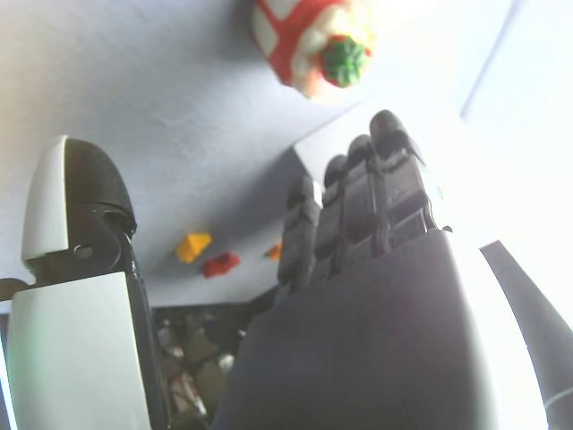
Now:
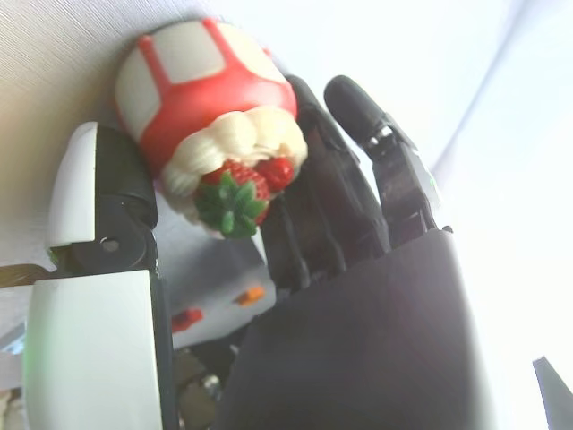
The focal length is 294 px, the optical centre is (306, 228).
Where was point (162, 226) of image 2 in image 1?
[231, 141]
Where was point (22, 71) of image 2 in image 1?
out of view
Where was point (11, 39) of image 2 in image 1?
out of view
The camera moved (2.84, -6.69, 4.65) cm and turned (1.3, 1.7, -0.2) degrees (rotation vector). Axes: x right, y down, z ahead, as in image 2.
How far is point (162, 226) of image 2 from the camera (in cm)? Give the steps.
Match in image 1: (231, 141)
Lens distortion: small
Corrected for the turn = (231, 141) rotated by (-1.3, -1.7, 0.2) degrees = (222, 147)
Shift in y = 147 - 226 = -79 px
Pixels from centre = 147 - 228 = -81 px
Depth = (focal length · move down - pixels from centre · move ahead) / shift = (294 · (-6.69) - (-81) · 4.65) / (-79) = (-1966.86 - (-376.65)) / (-79) = -1590.21 / (-79) = 20.1 cm
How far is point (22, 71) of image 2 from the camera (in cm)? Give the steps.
Match in image 1: out of view, so can't triangulate
Depth ≈ 8.8 cm
